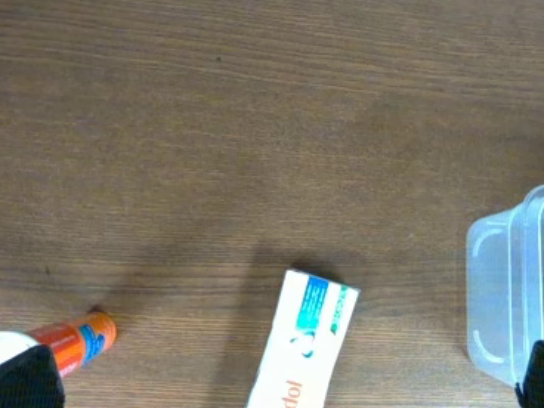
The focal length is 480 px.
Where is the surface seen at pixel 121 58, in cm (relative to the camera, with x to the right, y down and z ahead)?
(-11.1, -10.9, 36.2)

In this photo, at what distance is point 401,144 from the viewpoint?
0.367 metres

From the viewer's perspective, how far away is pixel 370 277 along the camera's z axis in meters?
0.350

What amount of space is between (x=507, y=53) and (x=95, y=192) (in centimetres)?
34.2

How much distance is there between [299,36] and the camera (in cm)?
37.5

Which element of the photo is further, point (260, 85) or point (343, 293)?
point (260, 85)

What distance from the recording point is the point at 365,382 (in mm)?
339

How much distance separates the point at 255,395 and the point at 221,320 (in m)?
0.058

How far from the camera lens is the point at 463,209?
0.362m

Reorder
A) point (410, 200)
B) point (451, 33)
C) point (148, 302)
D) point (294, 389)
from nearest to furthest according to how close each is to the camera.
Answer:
point (294, 389) → point (148, 302) → point (410, 200) → point (451, 33)

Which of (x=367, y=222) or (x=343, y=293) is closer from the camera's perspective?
(x=343, y=293)

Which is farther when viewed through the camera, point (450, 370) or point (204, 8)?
point (204, 8)

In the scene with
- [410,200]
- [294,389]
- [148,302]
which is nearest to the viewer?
[294,389]

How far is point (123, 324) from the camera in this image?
33.3 cm

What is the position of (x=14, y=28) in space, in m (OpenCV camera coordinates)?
(-0.190, -0.129, 0.360)

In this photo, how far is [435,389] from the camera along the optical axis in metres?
0.341

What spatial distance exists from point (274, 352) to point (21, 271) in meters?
0.180

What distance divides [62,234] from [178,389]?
0.436ft

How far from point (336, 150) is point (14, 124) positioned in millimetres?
233

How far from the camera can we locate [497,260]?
0.309 metres

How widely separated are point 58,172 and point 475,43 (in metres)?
0.338

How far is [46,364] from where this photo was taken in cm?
9.3

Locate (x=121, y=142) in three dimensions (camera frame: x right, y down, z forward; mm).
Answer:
(-108, -44, 352)
